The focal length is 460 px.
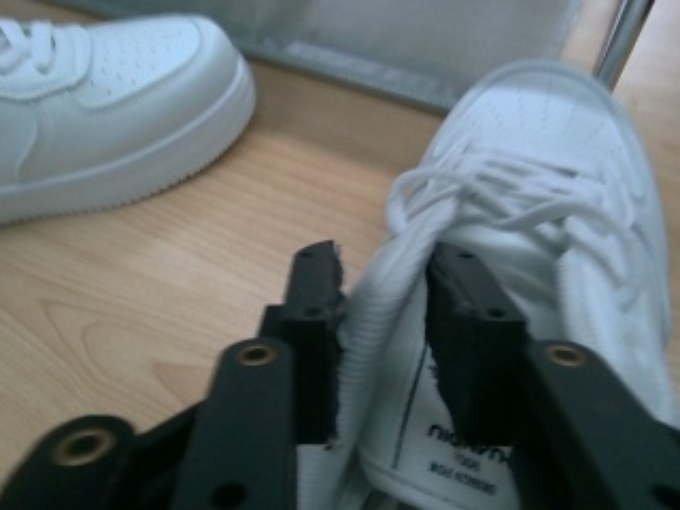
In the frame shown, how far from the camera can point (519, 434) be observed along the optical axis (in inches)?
2.87

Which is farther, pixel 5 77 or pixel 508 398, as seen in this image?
pixel 5 77

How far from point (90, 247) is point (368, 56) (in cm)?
21.0

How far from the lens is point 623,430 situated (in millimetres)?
54

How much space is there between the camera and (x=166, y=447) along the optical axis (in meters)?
0.061

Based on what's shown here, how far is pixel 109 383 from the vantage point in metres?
0.202

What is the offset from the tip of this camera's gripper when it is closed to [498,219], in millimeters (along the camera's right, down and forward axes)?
(36, -17, 21)

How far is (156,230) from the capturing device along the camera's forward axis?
24.6cm

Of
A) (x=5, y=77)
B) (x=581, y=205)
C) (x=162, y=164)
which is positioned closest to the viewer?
(x=581, y=205)

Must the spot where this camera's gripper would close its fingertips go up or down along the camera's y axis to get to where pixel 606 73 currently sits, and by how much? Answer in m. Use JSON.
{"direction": "up", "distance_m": 0.091}

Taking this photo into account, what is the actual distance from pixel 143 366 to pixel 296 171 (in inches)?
5.07

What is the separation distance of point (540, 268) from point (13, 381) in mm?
223

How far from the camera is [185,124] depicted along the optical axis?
0.241m

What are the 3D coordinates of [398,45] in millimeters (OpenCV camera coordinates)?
(40, -143, 315)

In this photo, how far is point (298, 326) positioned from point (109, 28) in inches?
9.46

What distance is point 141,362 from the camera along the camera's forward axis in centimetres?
20.6

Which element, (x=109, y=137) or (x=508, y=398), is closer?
(x=508, y=398)

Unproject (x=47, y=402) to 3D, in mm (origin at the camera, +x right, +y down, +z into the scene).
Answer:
(-127, 64, 200)

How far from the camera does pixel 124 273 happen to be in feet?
0.766

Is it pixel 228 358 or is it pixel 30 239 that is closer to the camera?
pixel 228 358

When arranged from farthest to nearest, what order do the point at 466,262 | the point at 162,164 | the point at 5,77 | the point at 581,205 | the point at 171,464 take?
the point at 162,164 > the point at 5,77 > the point at 581,205 > the point at 466,262 > the point at 171,464

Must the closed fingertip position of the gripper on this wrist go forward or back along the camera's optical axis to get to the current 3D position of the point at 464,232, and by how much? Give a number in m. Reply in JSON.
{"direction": "forward", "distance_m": 0.024}

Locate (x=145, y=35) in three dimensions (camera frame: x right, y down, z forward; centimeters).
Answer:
(-10.1, -11.4, 23.9)

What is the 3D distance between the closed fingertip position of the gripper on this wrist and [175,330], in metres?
0.136

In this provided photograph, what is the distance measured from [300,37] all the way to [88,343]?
0.798 ft

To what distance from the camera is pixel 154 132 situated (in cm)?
23.4

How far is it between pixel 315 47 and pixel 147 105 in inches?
5.50
